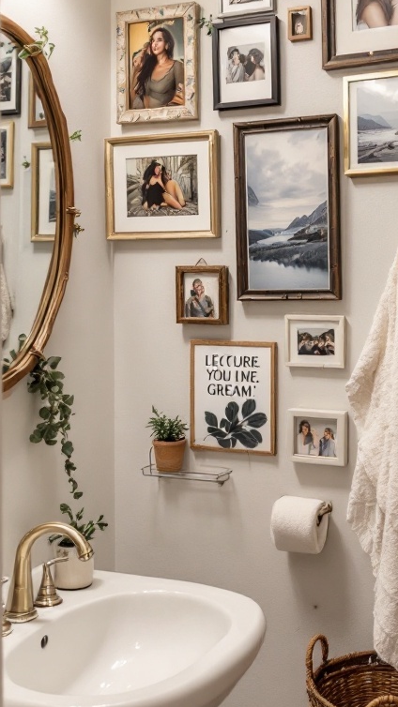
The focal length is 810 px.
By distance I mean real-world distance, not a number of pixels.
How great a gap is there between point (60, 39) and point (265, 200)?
0.58 meters

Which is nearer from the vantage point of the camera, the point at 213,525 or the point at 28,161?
the point at 28,161

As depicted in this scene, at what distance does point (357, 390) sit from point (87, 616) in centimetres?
70

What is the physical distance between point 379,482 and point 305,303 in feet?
1.45

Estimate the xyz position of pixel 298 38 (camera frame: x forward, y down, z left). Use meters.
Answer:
(1.77, -0.70, -0.22)

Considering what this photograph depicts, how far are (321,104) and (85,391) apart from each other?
2.81ft

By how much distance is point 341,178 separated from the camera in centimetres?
177

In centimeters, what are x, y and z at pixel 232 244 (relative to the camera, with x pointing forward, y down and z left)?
(189, -26, -8)

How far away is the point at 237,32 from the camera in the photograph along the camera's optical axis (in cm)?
183

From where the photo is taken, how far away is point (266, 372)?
187cm

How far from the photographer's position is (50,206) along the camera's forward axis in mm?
1708

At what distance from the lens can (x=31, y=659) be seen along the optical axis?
1429mm

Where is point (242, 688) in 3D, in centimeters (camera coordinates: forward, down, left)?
(194, 79, -10)

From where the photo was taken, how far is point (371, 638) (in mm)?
1808

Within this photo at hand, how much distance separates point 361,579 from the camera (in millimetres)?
1814

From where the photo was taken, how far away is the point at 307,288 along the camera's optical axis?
1806 mm

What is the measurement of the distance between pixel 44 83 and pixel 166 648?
117 cm

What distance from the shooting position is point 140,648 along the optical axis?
5.33ft

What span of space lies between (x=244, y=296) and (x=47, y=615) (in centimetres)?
81

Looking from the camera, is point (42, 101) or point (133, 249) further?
point (133, 249)

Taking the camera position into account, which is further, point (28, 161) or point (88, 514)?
point (88, 514)
